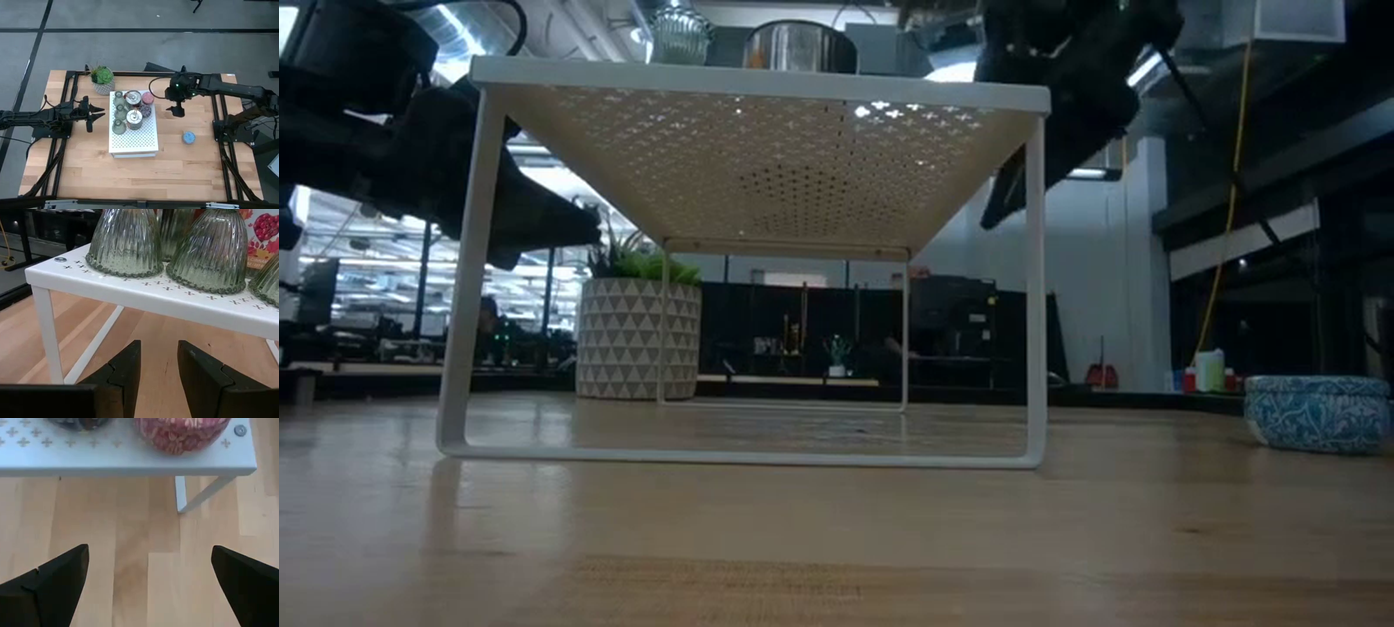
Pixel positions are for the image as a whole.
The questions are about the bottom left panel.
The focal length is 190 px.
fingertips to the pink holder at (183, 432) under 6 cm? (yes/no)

No

